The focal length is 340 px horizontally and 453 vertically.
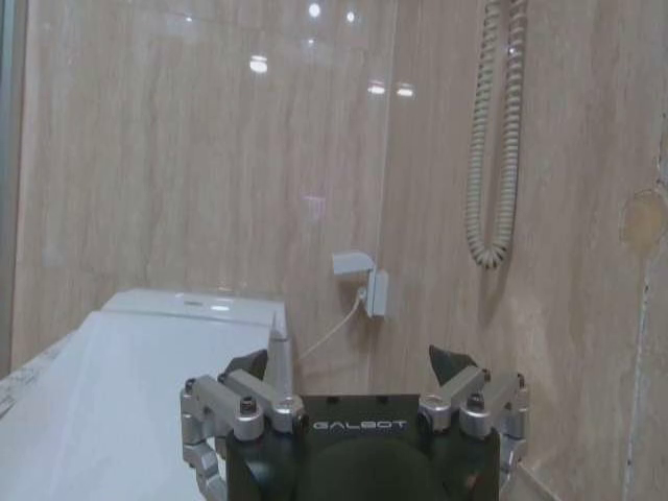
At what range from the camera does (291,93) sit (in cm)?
102.8

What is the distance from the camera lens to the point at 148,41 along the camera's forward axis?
3.249ft

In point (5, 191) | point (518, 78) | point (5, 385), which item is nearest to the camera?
point (518, 78)

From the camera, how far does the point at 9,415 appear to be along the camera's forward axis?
0.447 meters

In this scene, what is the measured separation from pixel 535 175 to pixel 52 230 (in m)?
1.173

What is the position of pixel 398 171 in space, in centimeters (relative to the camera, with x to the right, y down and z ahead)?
(15.9, -16.3, 87.6)

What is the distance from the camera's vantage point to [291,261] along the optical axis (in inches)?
39.98

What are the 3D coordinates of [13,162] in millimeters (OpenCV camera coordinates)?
(-889, -191, 923)

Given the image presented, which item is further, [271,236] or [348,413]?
[271,236]

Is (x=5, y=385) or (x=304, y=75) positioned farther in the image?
(x=304, y=75)

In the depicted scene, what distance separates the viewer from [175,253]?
0.986 m

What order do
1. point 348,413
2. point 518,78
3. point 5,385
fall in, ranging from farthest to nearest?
point 5,385 > point 518,78 > point 348,413

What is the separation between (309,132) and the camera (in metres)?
1.027

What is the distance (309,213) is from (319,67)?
34.1cm

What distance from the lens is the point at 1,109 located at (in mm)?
901

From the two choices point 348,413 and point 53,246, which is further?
point 53,246

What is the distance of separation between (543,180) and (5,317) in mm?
1275

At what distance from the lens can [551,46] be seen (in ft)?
1.157

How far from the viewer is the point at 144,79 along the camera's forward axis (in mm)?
988

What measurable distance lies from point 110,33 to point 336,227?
0.783 m

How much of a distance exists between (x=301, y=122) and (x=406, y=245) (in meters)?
0.465

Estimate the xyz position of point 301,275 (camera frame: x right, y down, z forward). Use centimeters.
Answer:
(-10.7, 4.4, 101.8)

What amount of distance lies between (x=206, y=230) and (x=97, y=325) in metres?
0.408
